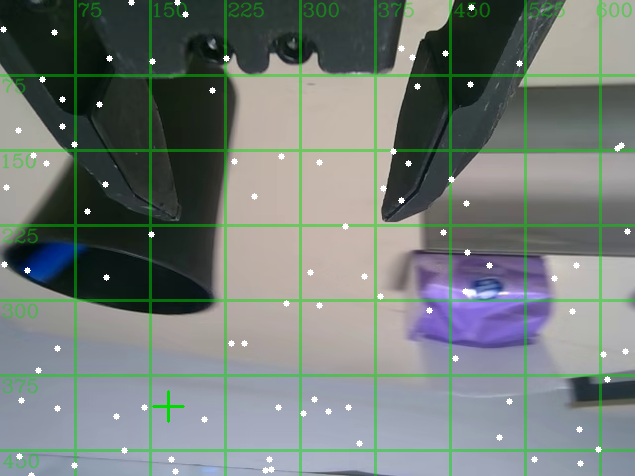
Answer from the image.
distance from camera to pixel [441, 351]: 356mm.
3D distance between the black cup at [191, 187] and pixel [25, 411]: 1458mm.
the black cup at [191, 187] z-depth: 164mm.
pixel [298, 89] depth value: 209mm.
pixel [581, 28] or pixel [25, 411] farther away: Pixel [25, 411].
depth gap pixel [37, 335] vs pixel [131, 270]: 1103mm.
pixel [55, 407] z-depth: 1232mm.
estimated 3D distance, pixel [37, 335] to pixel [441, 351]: 1432mm.
